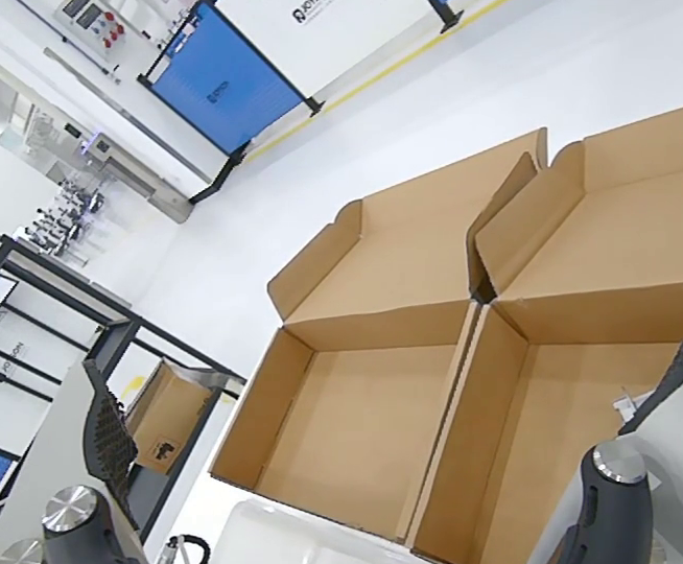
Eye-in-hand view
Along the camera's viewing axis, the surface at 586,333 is 1.3 ft out.
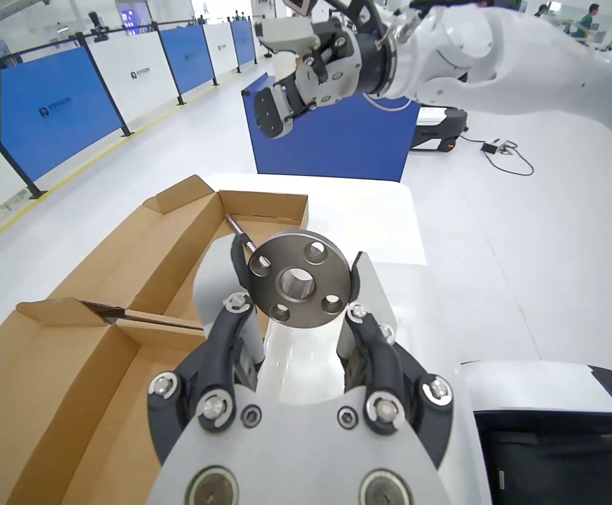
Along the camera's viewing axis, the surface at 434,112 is 5.9 ft out.
